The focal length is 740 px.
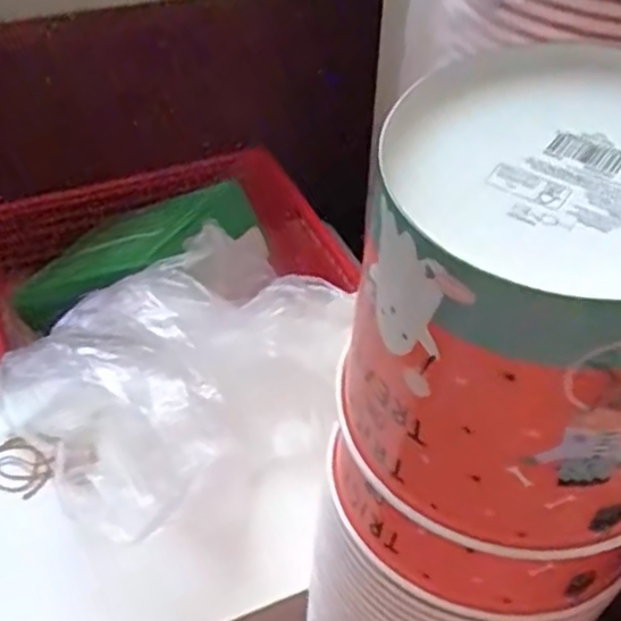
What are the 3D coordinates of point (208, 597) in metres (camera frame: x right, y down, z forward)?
(-0.071, 0.200, 0.496)

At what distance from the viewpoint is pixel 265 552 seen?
562 millimetres

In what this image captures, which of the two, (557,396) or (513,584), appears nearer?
(557,396)

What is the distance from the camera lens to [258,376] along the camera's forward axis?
2.007 ft

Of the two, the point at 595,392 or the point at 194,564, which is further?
the point at 194,564

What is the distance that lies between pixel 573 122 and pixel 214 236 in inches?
18.25

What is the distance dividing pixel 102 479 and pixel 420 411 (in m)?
0.326

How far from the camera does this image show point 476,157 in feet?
0.861

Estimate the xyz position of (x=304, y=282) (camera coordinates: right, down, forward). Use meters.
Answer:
(-0.005, -0.024, 0.676)

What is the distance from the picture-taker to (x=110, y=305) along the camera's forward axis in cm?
60.2

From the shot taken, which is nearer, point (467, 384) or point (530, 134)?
point (467, 384)

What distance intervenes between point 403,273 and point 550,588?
0.536 ft

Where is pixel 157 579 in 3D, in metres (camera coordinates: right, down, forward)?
(-0.104, 0.182, 0.483)

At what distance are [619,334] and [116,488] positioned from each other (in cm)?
39.1

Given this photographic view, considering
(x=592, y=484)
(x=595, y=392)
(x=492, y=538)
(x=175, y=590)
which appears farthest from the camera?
(x=175, y=590)

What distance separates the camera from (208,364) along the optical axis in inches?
22.75

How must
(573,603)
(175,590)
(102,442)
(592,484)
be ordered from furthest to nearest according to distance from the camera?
(102,442) → (175,590) → (573,603) → (592,484)

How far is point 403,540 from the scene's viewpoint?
321 mm

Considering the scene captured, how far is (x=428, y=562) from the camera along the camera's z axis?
12.54 inches

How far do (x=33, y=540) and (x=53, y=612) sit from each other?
2.64 inches

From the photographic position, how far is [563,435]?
0.241m

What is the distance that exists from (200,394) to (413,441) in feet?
0.884

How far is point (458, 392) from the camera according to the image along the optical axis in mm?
248
